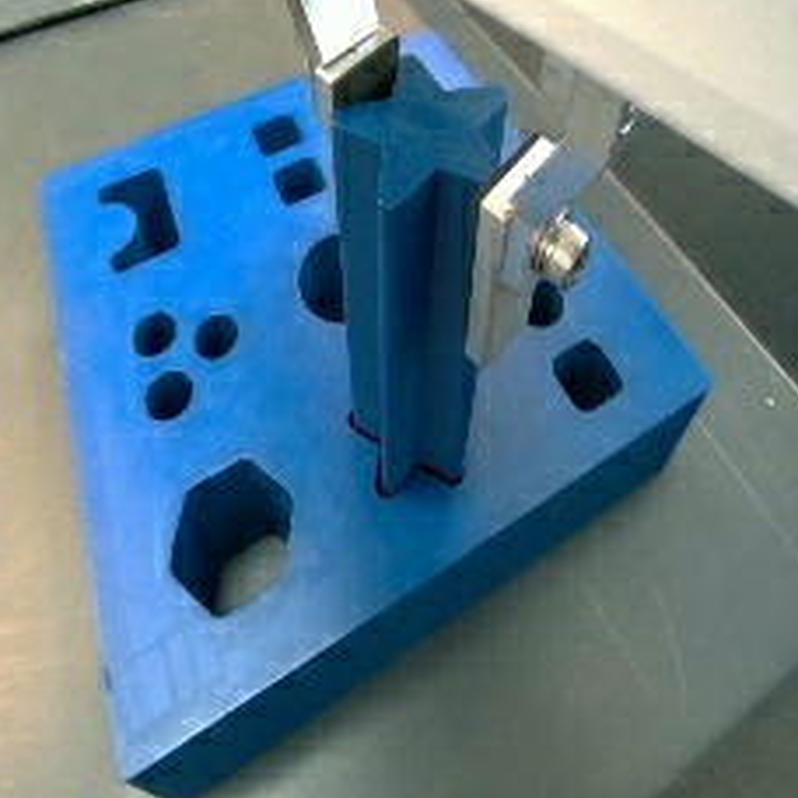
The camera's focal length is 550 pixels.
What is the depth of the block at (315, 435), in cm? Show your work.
Physical size ≈ 24.0 cm
Edges: (115, 152), (444, 618)
Size in the image = √((444 - 115)² + (618 - 152)²) = 570 px
Depth = focal length × physical size / size in the image = 550 × 24.0 / 570 = 23.2 cm
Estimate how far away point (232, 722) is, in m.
0.169
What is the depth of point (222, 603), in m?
0.228
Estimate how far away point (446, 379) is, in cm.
15.3
